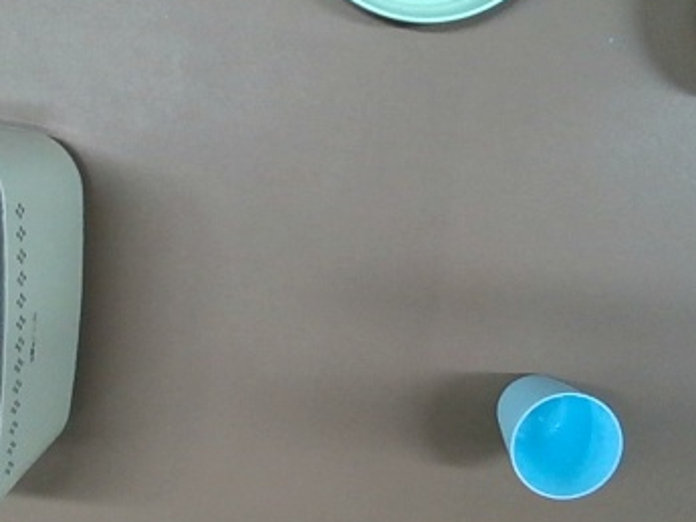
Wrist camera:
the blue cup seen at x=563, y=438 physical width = 3.6 inches.
